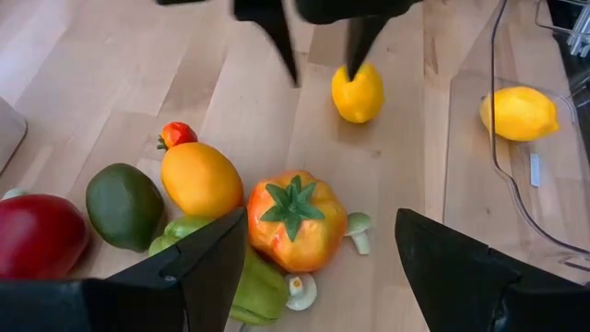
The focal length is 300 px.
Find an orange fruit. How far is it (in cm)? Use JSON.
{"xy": [200, 178], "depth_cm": 23.0}
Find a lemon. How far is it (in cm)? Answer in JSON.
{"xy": [358, 92], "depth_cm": 28.7}
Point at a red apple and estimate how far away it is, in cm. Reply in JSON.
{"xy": [38, 234], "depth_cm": 20.7}
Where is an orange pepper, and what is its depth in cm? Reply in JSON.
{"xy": [295, 219], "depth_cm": 21.3}
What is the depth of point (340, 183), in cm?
29.6
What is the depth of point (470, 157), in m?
0.321
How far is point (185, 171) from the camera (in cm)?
23.3
